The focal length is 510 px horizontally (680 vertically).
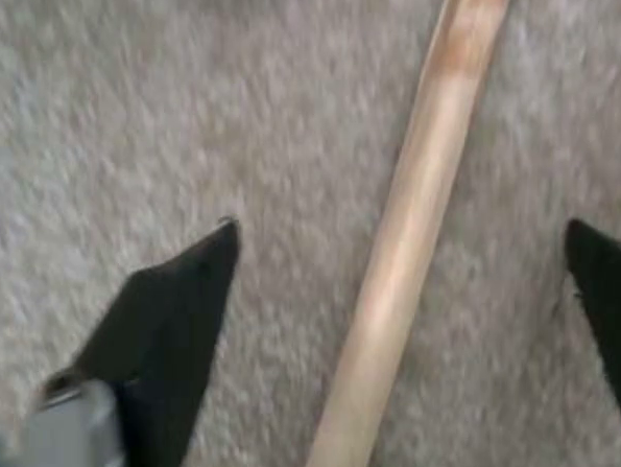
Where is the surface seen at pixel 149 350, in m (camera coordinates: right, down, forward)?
(-0.025, 0.014, 0.081)

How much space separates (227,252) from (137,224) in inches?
2.03

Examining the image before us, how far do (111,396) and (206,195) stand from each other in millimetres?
84

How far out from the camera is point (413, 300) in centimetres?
12.4

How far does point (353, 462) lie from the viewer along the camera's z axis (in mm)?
118

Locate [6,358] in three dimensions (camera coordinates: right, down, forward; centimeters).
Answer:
(-9.0, 2.8, 16.1)

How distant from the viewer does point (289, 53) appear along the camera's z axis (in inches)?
6.17

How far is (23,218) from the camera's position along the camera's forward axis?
0.169 metres

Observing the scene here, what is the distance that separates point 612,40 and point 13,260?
0.185m

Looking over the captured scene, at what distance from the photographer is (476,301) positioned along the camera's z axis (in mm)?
129

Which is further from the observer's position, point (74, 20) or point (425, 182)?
point (74, 20)

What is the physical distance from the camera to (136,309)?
91mm

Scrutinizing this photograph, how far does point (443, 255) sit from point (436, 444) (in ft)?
0.122

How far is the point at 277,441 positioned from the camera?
136 mm

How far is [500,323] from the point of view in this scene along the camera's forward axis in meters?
0.127

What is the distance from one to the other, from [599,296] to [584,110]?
46mm

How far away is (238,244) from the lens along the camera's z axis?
0.126 meters

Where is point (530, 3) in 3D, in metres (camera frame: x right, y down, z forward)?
(0.064, -0.050, 0.141)

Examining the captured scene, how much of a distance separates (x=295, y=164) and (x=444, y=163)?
0.045 m

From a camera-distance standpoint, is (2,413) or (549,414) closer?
(549,414)
